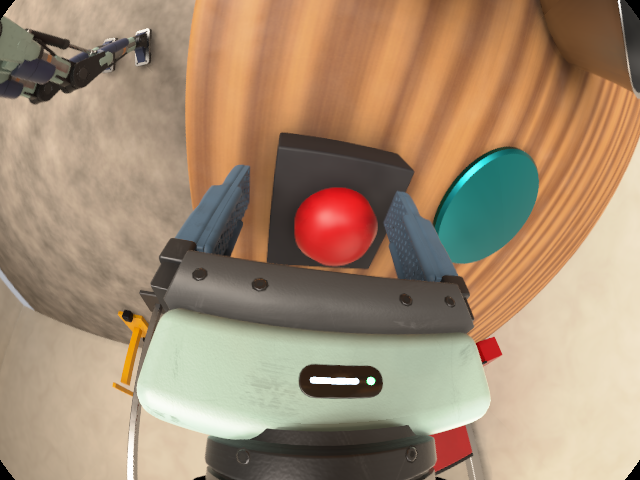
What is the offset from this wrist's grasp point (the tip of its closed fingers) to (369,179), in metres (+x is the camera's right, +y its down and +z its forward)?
(0.034, -0.014, 0.009)

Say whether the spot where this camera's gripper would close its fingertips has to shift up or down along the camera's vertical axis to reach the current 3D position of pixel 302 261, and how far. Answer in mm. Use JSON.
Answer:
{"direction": "down", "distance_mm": 49}

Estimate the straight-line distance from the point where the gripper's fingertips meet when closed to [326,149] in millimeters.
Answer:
31

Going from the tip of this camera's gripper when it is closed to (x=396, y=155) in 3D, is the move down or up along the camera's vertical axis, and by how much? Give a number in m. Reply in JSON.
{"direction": "up", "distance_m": 0.040}

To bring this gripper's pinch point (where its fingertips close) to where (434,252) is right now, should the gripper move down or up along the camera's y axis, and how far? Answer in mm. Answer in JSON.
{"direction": "down", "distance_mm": 35}

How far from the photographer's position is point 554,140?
169 millimetres

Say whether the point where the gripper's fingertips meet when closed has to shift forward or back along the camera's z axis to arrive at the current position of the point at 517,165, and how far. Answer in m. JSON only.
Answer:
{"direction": "forward", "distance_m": 0.034}

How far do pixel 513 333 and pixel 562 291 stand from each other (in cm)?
61.2

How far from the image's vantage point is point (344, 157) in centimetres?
14.7

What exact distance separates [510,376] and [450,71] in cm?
245.1

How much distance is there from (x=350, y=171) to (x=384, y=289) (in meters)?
0.11

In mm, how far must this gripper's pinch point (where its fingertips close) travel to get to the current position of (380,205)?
52

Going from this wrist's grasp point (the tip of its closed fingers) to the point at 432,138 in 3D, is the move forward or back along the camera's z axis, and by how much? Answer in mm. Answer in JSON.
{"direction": "forward", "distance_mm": 24}

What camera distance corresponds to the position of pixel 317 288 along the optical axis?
2.53 inches

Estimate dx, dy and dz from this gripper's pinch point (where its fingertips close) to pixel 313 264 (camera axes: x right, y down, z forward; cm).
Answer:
(-0.7, 5.2, 6.3)

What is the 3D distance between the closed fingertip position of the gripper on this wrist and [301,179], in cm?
1.8

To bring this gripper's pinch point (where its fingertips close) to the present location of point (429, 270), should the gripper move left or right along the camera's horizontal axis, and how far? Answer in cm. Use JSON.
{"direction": "right", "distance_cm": 4.7}

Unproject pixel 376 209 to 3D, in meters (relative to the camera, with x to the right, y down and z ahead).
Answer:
(0.044, -0.024, 0.179)

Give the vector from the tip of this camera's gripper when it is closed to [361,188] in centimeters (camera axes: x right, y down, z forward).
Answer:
(2.9, -0.8, 1.4)

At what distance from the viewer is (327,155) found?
5.69 inches
